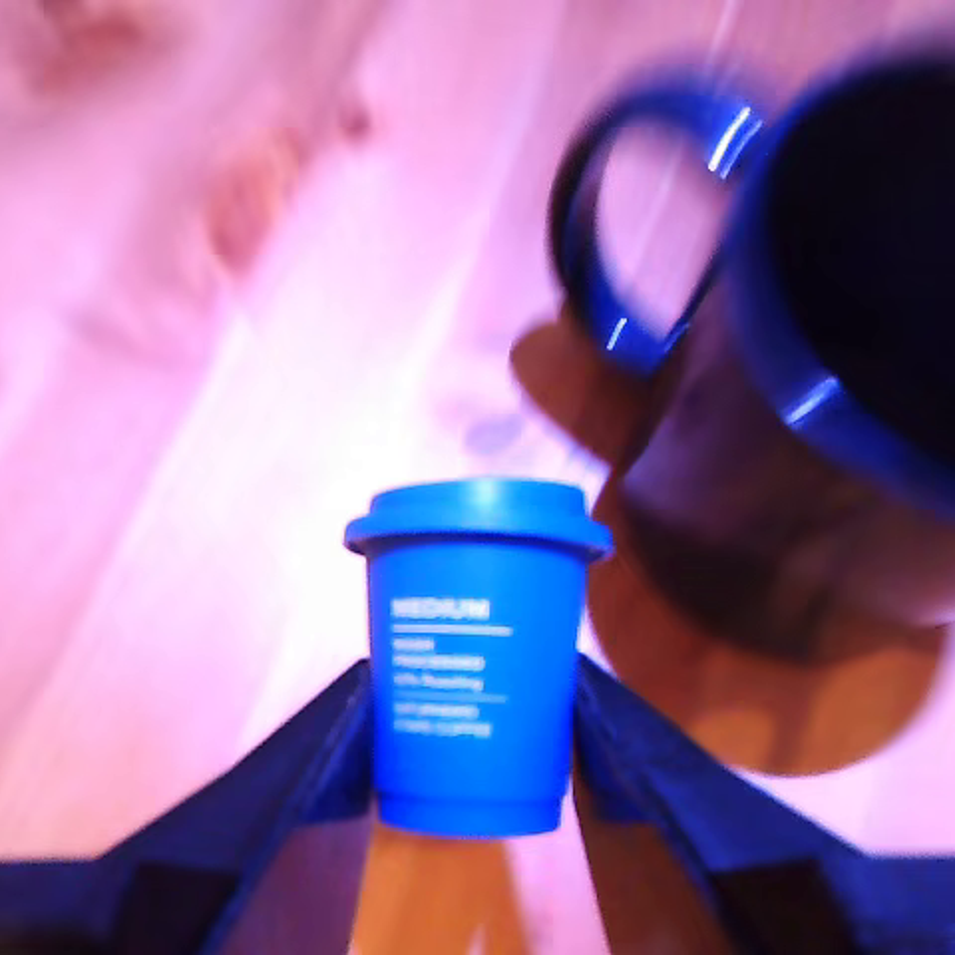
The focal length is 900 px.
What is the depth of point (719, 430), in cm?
15.0
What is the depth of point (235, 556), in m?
0.214
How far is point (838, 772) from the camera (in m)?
0.195
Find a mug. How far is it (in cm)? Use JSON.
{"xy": [848, 452], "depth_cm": 12.3}
